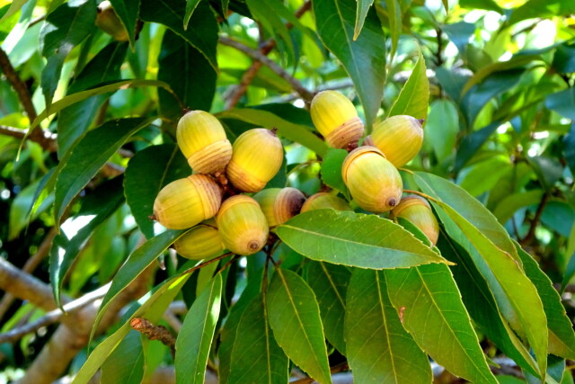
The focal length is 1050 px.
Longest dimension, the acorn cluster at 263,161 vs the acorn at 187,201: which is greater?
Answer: acorn cluster
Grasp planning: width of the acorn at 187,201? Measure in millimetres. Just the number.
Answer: 15
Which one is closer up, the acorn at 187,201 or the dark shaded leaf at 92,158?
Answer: acorn
